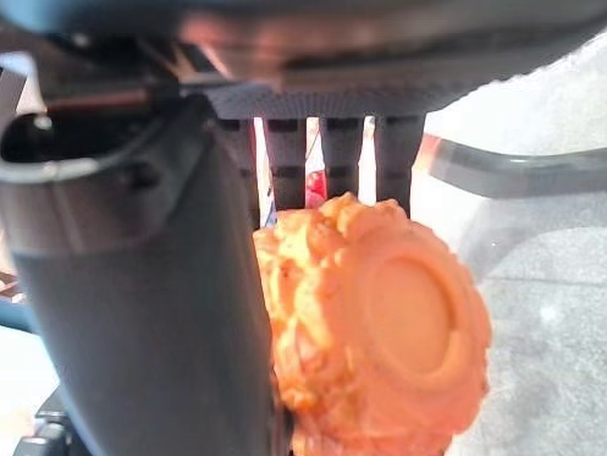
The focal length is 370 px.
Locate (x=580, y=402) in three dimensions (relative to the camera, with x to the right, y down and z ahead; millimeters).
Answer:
(342, 216, 453)

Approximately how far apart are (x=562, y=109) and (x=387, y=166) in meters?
0.622

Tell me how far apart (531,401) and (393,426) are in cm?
54.0

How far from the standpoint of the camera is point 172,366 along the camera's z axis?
0.055 meters

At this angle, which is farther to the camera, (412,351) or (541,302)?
(541,302)

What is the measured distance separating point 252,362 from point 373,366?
0.117 ft

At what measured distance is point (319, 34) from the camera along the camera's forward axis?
4.7cm

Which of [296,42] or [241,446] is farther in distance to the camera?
[241,446]

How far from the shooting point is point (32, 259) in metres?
0.045

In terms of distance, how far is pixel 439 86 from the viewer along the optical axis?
0.203ft

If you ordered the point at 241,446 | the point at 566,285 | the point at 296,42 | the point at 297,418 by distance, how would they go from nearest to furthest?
the point at 296,42 → the point at 241,446 → the point at 297,418 → the point at 566,285

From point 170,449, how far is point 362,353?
0.152 ft

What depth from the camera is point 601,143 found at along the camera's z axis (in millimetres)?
518

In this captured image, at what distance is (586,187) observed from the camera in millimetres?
520

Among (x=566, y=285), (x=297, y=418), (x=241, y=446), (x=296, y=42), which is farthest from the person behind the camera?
(x=566, y=285)

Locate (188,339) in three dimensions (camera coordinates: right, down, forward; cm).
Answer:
(-1.7, 1.6, 5.4)

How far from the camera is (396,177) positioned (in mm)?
138

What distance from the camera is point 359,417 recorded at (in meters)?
0.088

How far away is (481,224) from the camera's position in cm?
66.4

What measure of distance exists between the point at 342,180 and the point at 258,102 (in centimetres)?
7.7

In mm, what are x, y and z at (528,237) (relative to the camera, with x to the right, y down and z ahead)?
(355, 15, 579)

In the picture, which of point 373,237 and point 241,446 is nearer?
point 241,446

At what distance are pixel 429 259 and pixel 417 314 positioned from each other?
0.053 feet
